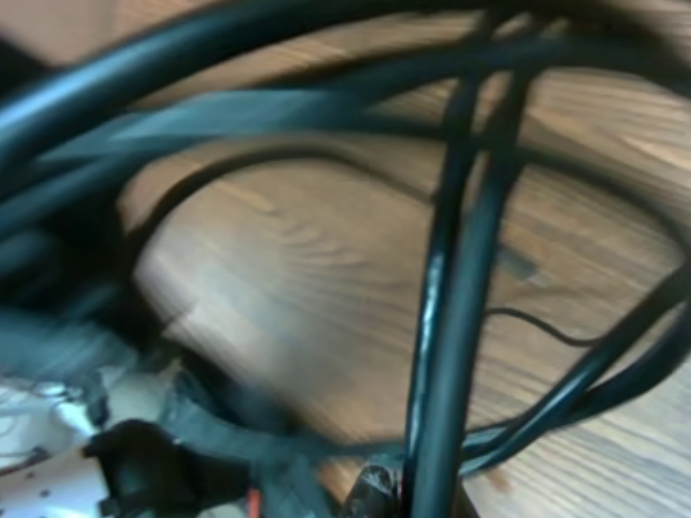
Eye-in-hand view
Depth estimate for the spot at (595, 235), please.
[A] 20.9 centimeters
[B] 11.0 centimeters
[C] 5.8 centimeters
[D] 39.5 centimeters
[D]
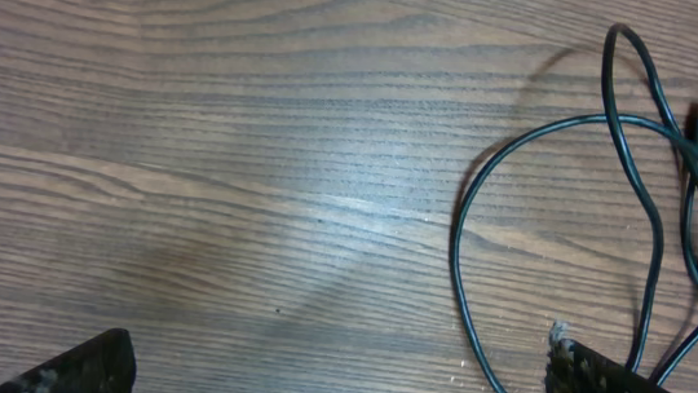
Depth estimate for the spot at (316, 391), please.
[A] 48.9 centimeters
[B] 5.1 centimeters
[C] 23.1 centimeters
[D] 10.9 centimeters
[C]
